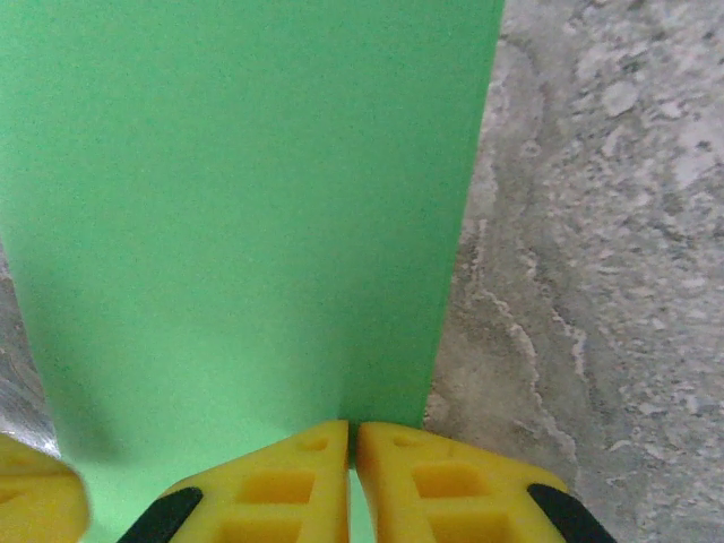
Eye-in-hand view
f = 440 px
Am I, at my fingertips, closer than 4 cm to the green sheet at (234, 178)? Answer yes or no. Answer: No.
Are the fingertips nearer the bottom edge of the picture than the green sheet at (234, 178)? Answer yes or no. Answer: Yes.
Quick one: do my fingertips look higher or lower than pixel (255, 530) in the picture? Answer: Higher.
